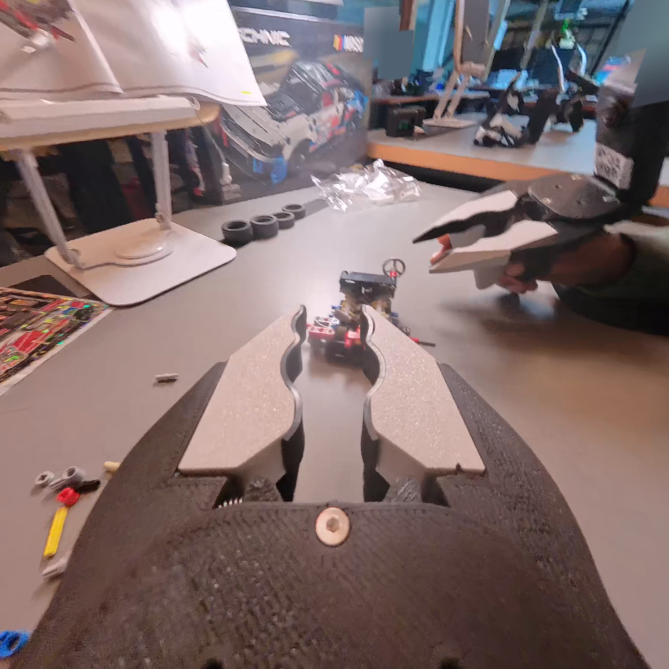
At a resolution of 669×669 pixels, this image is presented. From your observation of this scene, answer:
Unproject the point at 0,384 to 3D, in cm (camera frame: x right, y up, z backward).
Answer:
(-26.8, -4.0, -22.5)

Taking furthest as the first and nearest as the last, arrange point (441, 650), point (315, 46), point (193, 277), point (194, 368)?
point (315, 46) → point (193, 277) → point (194, 368) → point (441, 650)

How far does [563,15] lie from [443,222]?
682.1cm

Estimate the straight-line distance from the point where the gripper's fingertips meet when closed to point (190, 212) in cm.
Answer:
49.3

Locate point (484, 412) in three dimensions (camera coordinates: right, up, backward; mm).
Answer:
(41, -21, -77)

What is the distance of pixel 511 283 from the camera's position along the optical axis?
11.09 inches

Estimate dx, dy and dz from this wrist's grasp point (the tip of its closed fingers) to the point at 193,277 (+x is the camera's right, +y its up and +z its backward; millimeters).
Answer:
(-177, 57, -199)

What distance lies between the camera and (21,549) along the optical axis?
5.93 inches

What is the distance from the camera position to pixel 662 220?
498 millimetres

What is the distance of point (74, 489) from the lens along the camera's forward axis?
169 millimetres

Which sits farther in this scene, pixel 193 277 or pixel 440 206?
pixel 440 206

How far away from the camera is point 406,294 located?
334 mm

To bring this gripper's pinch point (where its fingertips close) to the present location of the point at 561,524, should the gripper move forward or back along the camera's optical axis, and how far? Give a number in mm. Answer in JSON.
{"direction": "back", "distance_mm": 99}

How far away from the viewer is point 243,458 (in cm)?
6.5

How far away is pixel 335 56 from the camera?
529mm

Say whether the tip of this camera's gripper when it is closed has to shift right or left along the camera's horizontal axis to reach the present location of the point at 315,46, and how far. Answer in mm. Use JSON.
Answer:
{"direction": "left", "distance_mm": 33}

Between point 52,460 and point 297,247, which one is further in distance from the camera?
point 297,247

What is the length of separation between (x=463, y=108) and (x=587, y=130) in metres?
3.566

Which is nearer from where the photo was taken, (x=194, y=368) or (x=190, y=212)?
(x=194, y=368)

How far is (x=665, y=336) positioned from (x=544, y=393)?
0.586 feet

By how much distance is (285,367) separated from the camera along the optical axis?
0.094m

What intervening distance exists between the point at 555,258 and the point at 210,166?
21.22 inches

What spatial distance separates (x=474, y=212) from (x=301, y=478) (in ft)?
0.899

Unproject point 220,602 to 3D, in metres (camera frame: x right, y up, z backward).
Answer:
(-0.017, -0.040, -0.042)

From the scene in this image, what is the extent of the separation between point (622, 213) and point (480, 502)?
0.300m

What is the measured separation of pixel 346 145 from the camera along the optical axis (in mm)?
645

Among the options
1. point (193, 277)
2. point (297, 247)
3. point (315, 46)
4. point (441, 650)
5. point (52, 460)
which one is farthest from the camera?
point (315, 46)
